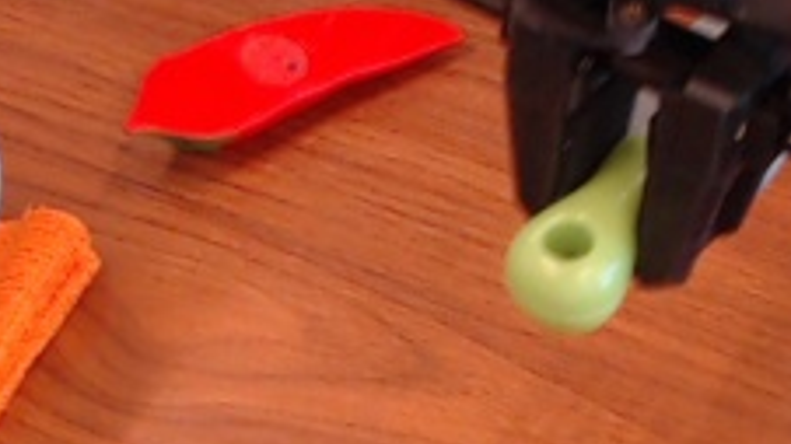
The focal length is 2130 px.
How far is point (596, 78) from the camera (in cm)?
39.4
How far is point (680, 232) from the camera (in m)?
0.39
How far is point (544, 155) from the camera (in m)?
0.40
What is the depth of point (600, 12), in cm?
38.1
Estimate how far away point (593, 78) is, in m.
0.39
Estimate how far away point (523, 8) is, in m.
0.38
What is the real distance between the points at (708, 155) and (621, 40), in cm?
2.8
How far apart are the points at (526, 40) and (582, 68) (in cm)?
1.2
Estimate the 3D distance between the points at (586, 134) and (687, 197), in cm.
3.1
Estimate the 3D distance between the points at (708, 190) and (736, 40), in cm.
2.8
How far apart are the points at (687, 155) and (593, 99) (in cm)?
3.0
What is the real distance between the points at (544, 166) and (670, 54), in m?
0.04
